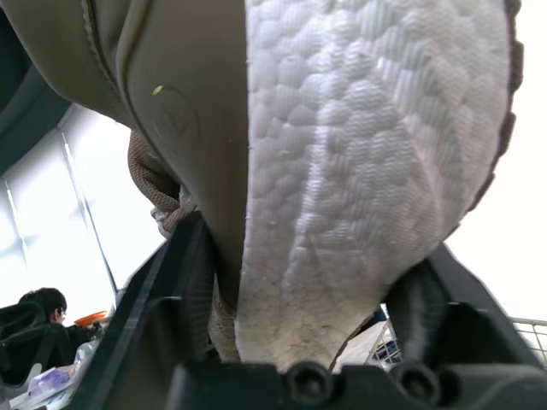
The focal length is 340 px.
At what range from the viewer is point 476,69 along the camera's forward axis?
6.6cm

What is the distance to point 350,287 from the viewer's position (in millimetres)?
70

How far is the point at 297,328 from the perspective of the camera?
0.084 meters

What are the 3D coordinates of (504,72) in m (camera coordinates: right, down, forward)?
(0.048, -0.027, 0.068)

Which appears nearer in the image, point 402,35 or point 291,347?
point 402,35

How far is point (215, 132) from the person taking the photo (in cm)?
6.5

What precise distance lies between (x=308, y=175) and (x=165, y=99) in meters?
0.032

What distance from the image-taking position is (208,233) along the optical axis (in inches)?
3.20

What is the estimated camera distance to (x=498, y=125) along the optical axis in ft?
0.238

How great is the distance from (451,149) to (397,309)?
36mm

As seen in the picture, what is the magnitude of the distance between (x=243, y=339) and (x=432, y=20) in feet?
0.279

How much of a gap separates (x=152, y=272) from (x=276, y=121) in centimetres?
3.9

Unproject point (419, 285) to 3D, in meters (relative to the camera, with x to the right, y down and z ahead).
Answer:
(0.029, 0.017, 0.065)

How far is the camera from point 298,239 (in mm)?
63

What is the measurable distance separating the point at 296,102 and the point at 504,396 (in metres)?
0.060

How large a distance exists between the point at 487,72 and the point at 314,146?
39 millimetres

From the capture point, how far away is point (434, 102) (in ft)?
0.215

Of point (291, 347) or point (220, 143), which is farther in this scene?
point (291, 347)

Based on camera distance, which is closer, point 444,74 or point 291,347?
point 444,74

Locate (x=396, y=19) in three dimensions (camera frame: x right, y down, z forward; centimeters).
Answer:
(2.2, -3.3, 6.0)

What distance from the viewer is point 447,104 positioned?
6.6 cm
